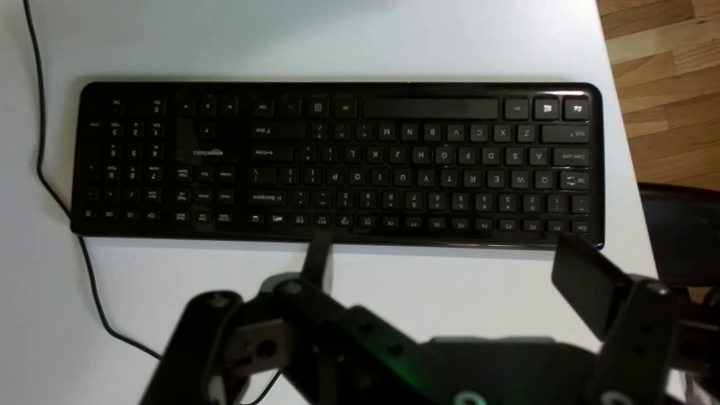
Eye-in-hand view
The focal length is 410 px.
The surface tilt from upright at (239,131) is 86 deg.
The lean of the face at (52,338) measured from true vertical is 90 deg.
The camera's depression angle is 85 deg.
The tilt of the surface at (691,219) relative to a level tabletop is 4 deg.
